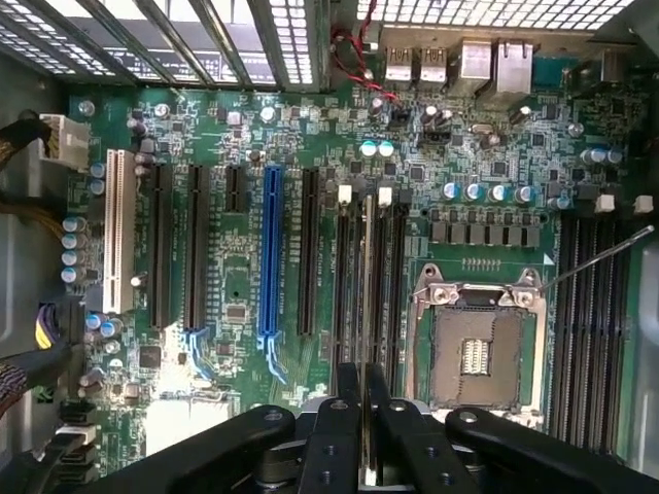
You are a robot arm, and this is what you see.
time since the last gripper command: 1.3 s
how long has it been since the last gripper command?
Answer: 1.3 s
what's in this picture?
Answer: a black gripper reaches over a green motherboard inside an open computer case, with expansion slots, memory slots and a processor socket in view.
Which one is closer up, the green motherboard at (310, 135) or point (72, 26)?
Answer: point (72, 26)
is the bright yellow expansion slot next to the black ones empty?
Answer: there's no bright yellow slot there, the brightly coloured one is blue.
In this picture, how far from the camera is the empty silver processor socket at (476, 345)?
Answer: ~22.5 centimetres
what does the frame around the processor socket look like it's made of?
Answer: it looks like metal.
